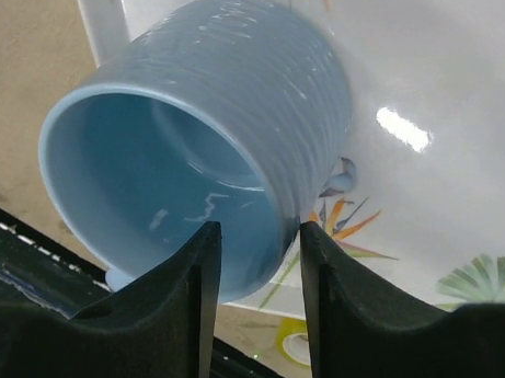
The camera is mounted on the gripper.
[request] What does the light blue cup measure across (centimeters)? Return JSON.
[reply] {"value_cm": 8.4}
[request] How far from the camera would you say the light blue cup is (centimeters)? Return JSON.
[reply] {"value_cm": 11.6}
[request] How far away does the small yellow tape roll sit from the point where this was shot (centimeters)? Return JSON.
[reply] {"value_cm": 29.7}
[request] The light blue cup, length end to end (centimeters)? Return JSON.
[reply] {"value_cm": 12.6}
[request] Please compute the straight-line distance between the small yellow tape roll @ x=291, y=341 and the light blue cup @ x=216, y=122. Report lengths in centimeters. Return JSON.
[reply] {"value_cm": 22.2}
